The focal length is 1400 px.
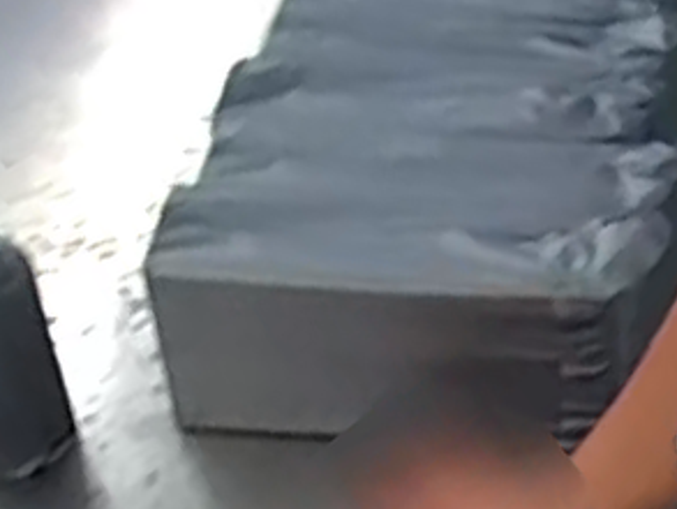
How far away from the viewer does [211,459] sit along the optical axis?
0.922 meters

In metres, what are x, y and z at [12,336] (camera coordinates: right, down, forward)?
(-0.211, 0.054, 0.937)

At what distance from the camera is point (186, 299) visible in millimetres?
873

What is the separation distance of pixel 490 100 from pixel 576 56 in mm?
86

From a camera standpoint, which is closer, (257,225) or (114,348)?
(257,225)

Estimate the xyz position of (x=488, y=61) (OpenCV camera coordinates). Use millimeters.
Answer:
(116, -148, 1080)

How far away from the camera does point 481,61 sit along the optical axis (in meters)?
1.079

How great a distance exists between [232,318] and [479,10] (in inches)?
16.04

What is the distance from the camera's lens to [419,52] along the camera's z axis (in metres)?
1.094

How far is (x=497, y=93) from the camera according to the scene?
1.034 metres

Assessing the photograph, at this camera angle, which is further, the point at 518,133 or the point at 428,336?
the point at 518,133

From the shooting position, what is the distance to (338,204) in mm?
924

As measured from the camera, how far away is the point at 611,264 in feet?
2.763

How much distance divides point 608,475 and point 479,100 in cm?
40.7

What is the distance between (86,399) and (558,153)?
0.365m

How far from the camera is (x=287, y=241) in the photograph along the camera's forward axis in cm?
88.8

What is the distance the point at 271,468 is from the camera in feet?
2.971

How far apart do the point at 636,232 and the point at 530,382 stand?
0.115m

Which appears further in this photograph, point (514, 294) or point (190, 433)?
point (190, 433)

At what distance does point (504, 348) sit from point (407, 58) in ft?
1.040

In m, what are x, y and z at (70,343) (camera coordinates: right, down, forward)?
(-0.189, 0.064, 1.015)
